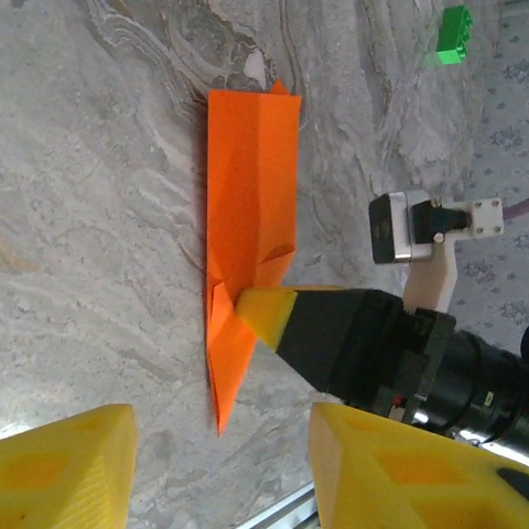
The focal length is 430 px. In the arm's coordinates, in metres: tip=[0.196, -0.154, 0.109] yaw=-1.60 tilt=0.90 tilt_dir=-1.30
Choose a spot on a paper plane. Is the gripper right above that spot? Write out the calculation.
Paper plane: at (248, 186)
Going straight down, the gripper lands at: (8, 325)
Error right in the picture ≈ 0.137 m
Error up in the picture ≈ 0.045 m
Picture right, in the arm's axes = (cos(yaw), sin(yaw)) = (cos(-1.60), sin(-1.60)) = (-0.029, -1.000)
Picture up, in the arm's axes = (-sin(yaw), cos(yaw)) = (1.000, -0.029)
Move = error right × picture right + error up × picture up = 0.137 × (-0.029, -1.000) + 0.045 × (1.000, -0.029) = (0.041, -0.138) m
Goal = tip + move = (0.196, -0.154) + (0.041, -0.138) = (0.237, -0.292) m
Length of the move = √(0.041² + (-0.138)²) = 0.144 m
Lined up (within 0.02 m)? 0.144 ≥ 0.02, so no
